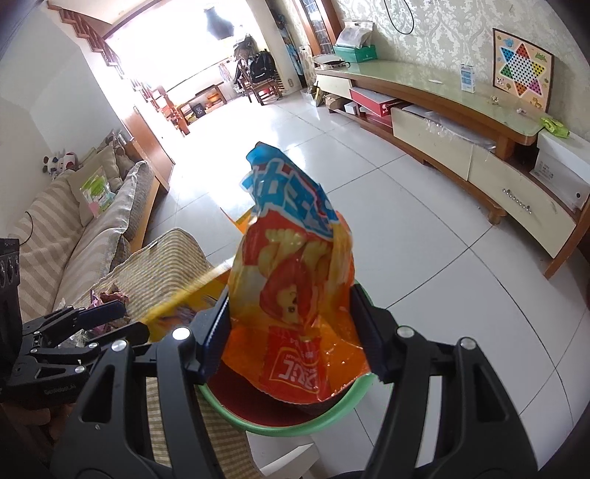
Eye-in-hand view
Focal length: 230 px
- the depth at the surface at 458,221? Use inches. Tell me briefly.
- Measured from the camera, the surface at 458,221 is 27.5 in away.
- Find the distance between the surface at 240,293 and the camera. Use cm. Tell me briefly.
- From the lens, the surface at 240,293 is about 9.4 cm away.
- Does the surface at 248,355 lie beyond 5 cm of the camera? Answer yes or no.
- Yes.
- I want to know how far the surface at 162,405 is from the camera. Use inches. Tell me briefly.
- The surface at 162,405 is at a depth of 1.5 in.
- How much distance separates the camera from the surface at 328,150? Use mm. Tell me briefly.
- From the viewpoint of this photo, the surface at 328,150 is 1297 mm away.
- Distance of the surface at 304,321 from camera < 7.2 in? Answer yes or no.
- Yes.
